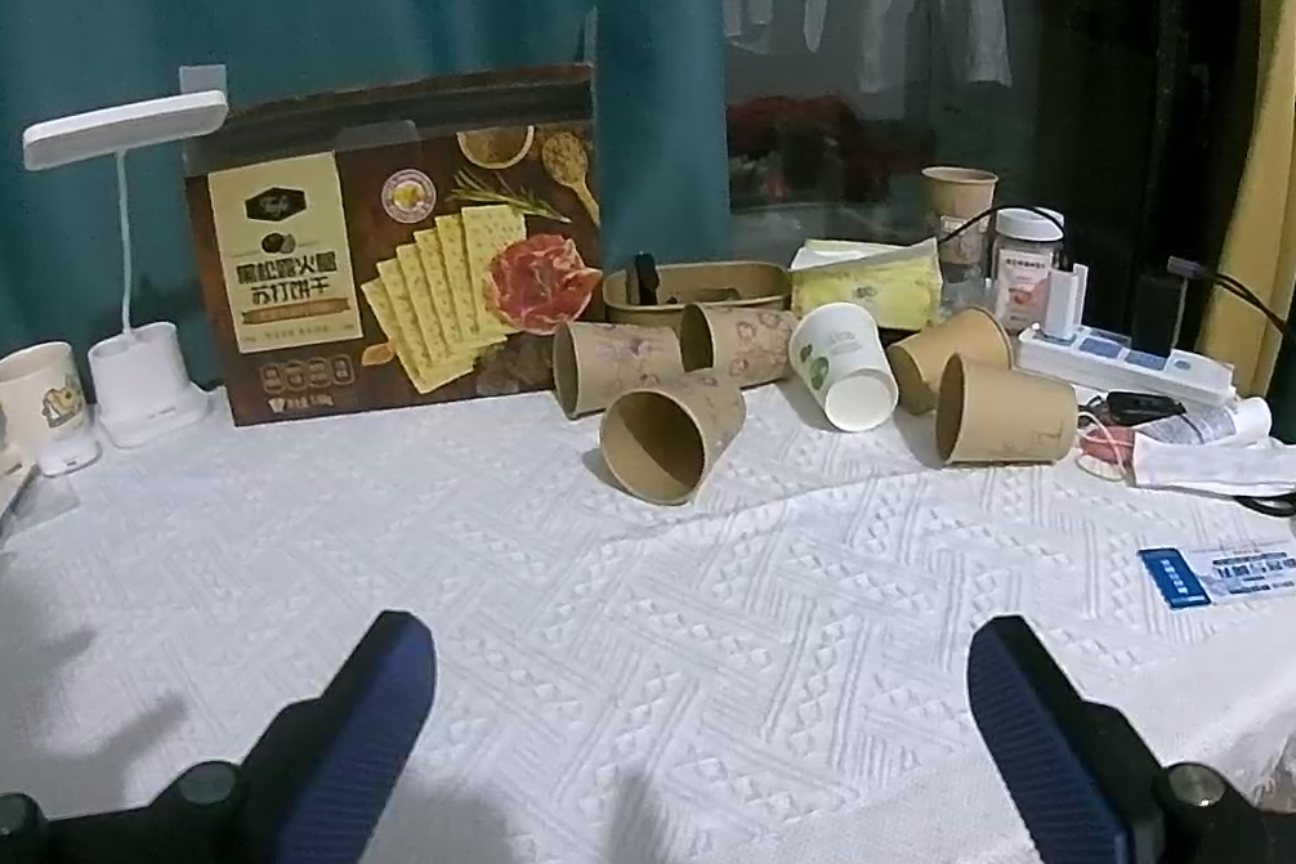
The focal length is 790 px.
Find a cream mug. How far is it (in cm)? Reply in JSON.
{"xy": [28, 415], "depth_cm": 50.9}
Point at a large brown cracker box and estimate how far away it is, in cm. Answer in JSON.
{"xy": [394, 246], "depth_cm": 57.3}
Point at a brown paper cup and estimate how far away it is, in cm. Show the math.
Pixel: (658, 438)
Edges: (625, 487), (707, 372)
Size in pixels = sqrt((707 - 625)^2 + (487 - 372)^2) = 141 px
Real size ≈ 9.1 cm
Distance from the camera = focal length * real size / size in pixels = 790 * 9.1 / 141 = 51.0 cm
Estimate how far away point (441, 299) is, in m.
0.600
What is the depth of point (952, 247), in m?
0.721
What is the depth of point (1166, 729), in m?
0.293
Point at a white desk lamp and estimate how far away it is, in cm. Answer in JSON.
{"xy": [143, 385], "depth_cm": 58.3}
